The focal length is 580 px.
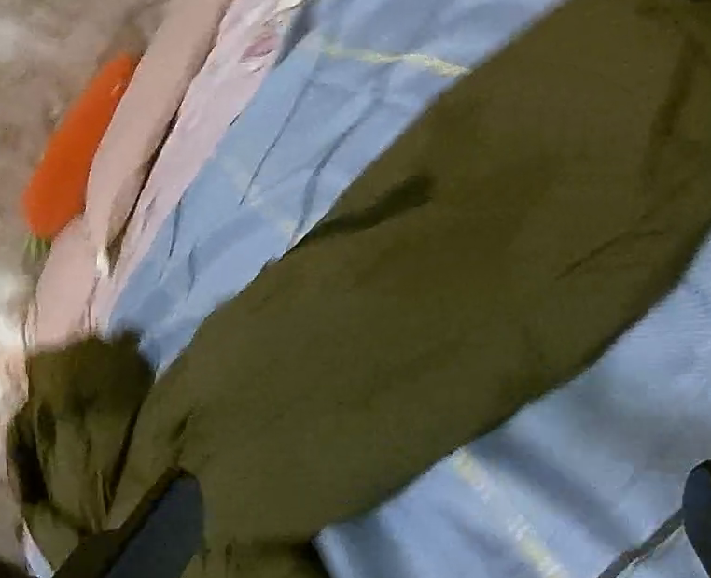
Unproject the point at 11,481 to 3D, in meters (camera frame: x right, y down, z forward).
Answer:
(-0.446, 0.233, 0.605)

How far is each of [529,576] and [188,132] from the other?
85.9 cm

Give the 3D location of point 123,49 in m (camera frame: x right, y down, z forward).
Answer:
(-0.619, -0.612, 1.313)

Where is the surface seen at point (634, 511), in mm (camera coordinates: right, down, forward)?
(89, 73, 162)

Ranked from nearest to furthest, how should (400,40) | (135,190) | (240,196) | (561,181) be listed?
(561,181)
(400,40)
(240,196)
(135,190)

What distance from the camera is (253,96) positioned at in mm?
611

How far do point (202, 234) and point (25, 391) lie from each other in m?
0.924

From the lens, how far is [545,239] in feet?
0.683

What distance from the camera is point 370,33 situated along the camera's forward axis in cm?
43.9

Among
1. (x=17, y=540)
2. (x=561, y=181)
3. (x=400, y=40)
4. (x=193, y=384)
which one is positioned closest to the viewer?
(x=561, y=181)

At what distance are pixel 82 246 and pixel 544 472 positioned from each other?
1227 mm

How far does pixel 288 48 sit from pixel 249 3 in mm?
425

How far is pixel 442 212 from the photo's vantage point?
0.257m

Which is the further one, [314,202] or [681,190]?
[314,202]

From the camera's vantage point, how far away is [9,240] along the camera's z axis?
53.73 inches

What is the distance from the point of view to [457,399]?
8.46 inches

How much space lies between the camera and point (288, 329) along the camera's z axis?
0.298 m

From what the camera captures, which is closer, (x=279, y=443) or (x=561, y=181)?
(x=561, y=181)

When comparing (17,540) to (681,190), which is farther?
(17,540)

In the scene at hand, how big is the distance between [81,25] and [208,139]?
852mm

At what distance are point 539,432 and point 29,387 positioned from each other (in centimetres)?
60.6

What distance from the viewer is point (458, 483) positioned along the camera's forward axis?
0.222m

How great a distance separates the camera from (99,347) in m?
0.618
